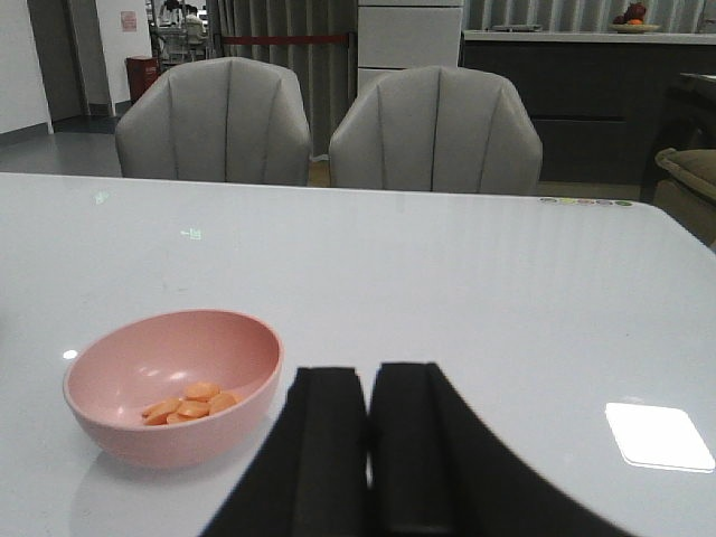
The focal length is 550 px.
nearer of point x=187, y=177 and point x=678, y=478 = Point x=678, y=478.
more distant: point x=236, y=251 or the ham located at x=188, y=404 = Point x=236, y=251.
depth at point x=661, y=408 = 0.42 metres.
